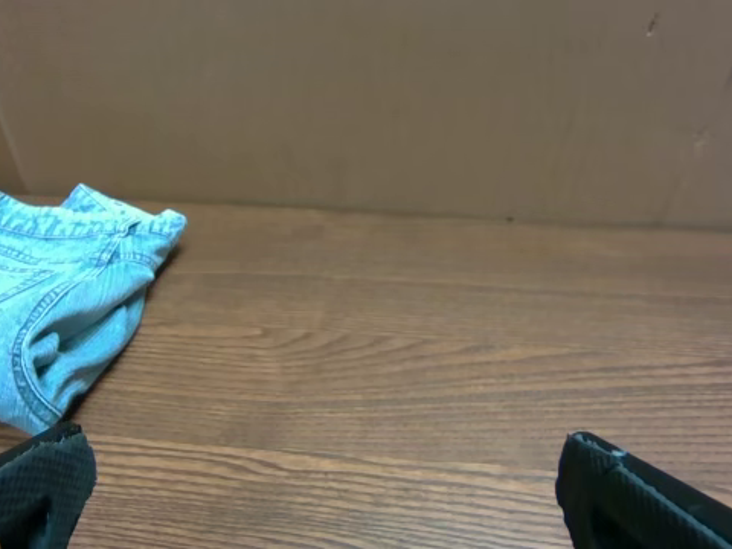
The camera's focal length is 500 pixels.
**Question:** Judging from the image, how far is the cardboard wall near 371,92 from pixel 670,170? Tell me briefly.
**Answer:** ~353 millimetres

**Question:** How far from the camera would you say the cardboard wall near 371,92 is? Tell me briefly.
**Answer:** Approximately 538 millimetres.

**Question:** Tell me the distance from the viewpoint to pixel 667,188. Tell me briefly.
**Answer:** About 602 millimetres from the camera.

